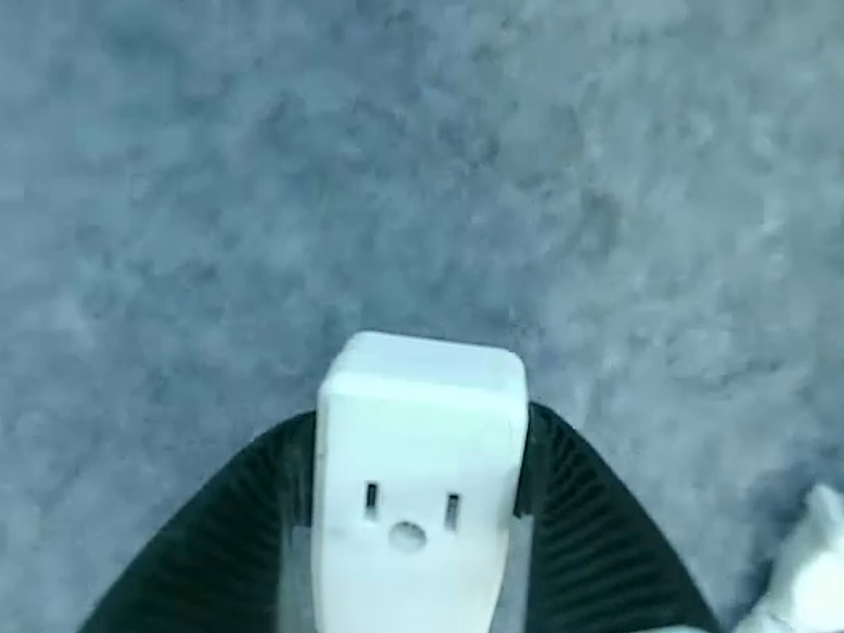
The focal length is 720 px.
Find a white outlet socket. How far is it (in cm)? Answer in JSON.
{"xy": [420, 501], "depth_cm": 11.2}
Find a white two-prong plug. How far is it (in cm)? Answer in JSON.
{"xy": [840, 565], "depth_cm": 12.5}
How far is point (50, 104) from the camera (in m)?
0.127
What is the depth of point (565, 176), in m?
0.125
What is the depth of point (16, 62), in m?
0.126
